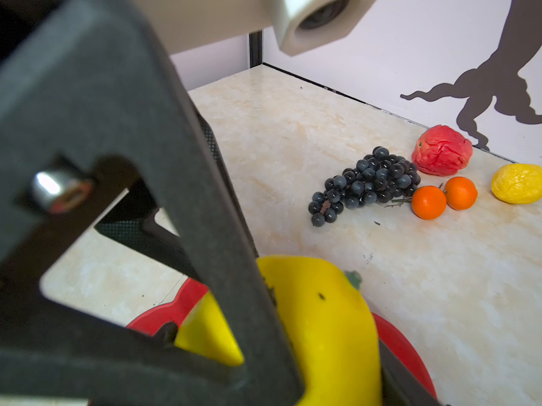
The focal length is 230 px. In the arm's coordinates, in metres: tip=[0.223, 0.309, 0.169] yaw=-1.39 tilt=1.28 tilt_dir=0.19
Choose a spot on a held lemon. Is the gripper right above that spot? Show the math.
Held lemon: pixel (331, 325)
Going straight down, the gripper lands at: (264, 334)
Offset right in the image ≈ 0.018 m
Offset up in the image ≈ -0.011 m (measured parallel to the ground, though from here the point appears above the landing spot)
Image right, in the arm's axes = (cos(yaw), sin(yaw)) = (cos(-1.39), sin(-1.39)) = (0.180, -0.984)
Image up, in the arm's axes = (-sin(yaw), cos(yaw)) = (0.984, 0.180)
Move = offset right × image right + offset up × image up = 0.018 × (0.180, -0.984) + (-0.011) × (0.984, 0.180) = (-0.008, -0.020) m
Target = tip + move = (0.223, 0.309) + (-0.008, -0.020) = (0.215, 0.289) m
Length of the move = √((-0.008)² + (-0.020)²) = 0.022 m
Lined up (within 0.02 m)? 0.022 ≥ 0.02, so no
